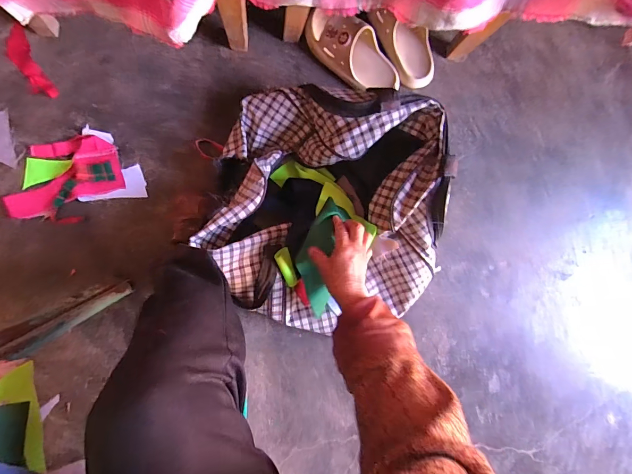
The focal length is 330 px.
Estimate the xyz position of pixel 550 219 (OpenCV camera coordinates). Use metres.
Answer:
(0.520, -0.040, 0.751)

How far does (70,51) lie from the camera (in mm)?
587

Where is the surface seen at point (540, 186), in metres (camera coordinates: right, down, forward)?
(0.495, -0.111, 0.743)

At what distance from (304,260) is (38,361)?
0.522m

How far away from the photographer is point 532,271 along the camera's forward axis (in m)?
0.740

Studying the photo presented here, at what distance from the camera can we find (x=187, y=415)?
0.766ft

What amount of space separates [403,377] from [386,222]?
0.837 ft

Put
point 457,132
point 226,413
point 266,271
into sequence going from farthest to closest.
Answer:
point 457,132 > point 266,271 > point 226,413

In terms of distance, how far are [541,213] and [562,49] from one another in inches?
14.20

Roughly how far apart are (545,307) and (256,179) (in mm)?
677

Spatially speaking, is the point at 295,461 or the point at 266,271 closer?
the point at 266,271

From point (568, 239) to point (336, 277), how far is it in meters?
0.603

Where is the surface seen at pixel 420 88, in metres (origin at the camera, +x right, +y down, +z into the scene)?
(0.227, -0.324, 0.718)

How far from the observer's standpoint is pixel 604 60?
0.774 meters

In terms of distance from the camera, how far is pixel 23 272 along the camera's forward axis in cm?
58.1

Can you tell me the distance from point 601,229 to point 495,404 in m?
0.463

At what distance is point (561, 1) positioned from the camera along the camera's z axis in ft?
1.103

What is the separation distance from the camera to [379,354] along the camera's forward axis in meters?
0.410

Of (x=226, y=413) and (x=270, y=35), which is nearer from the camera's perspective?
(x=226, y=413)

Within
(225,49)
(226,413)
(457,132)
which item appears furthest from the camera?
(457,132)

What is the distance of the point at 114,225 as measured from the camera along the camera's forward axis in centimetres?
61.7

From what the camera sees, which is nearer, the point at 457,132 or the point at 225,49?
the point at 225,49

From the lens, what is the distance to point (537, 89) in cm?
71.2
